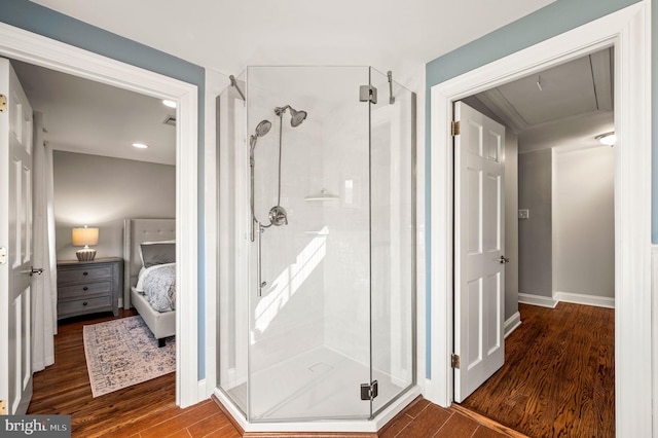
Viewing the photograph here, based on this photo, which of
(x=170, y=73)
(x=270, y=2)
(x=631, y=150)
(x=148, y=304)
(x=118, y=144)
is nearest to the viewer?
(x=631, y=150)

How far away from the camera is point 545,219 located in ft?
14.5

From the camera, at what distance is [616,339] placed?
4.58 feet

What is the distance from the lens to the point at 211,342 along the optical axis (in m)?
2.16

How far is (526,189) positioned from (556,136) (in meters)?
0.96

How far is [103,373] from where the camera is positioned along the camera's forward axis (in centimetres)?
252

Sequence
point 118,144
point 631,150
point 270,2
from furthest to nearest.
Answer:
1. point 118,144
2. point 270,2
3. point 631,150

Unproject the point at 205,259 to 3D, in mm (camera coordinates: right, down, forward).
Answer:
(-872, 286, 2125)

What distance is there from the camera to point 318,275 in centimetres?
223

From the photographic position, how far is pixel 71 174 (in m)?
4.32

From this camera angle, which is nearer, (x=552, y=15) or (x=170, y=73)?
(x=552, y=15)

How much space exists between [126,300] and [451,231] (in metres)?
4.72

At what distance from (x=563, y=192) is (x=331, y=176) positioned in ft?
15.1

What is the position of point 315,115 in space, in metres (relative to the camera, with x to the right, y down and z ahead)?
(-0.09, -0.70, 2.06)

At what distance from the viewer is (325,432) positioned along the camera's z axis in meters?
1.75

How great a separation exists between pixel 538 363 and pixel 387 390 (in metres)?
1.63

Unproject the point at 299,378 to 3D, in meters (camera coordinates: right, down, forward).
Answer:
(-0.20, 1.10, 2.07)

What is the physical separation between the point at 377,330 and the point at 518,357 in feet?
5.66

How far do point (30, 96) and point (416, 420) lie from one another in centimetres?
394

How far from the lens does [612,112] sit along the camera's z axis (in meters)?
3.08

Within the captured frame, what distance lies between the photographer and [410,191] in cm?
215

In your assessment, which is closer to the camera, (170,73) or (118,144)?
(170,73)

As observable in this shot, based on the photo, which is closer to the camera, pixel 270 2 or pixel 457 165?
pixel 270 2
